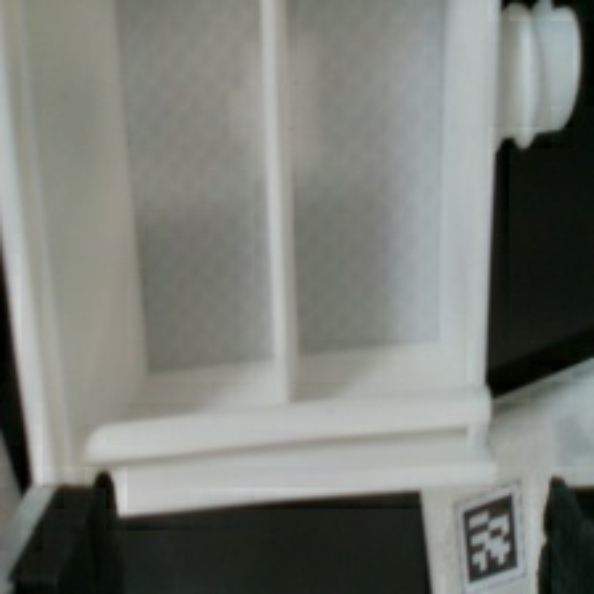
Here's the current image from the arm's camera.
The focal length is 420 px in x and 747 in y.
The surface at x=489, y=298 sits 17.1 cm from the camera.
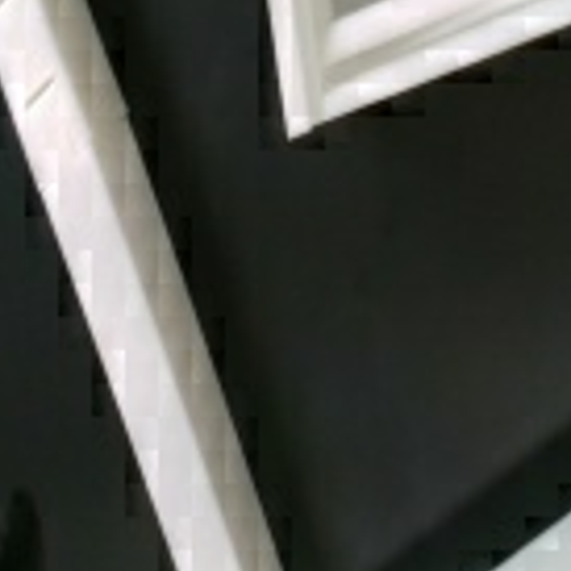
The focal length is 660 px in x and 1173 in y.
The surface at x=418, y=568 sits 25.5 cm from the camera.
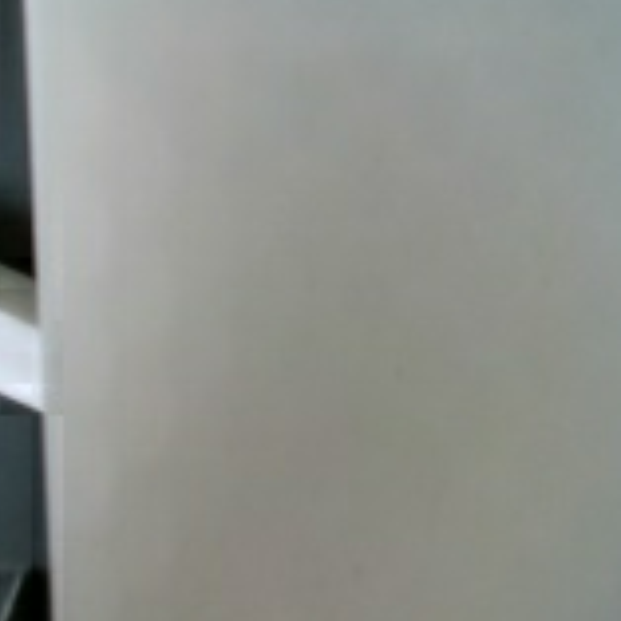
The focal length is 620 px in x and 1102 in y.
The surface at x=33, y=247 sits 27.8 cm from the camera.
